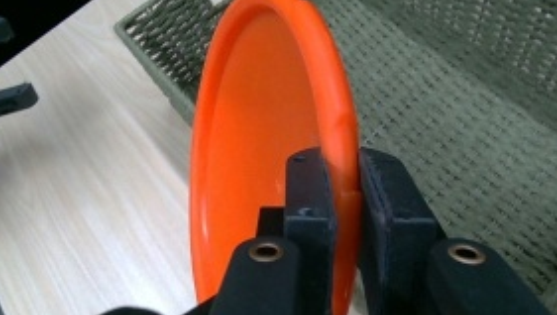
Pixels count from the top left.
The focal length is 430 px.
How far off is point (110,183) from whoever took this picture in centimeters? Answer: The depth is 45.6 cm.
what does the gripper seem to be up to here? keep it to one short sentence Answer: it's gripping an orange plate-like object by its rim over a woven basket, maybe to put it in or take it out.
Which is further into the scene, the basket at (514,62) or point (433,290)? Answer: That's the basket at (514,62).
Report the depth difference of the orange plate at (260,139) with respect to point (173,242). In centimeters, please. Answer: Approximately -19.5 cm.
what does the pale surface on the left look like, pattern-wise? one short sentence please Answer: it has a light wood-grain pattern with faint streaks running along it.
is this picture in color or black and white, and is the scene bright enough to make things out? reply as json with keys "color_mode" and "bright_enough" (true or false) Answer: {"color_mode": "color", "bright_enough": true}
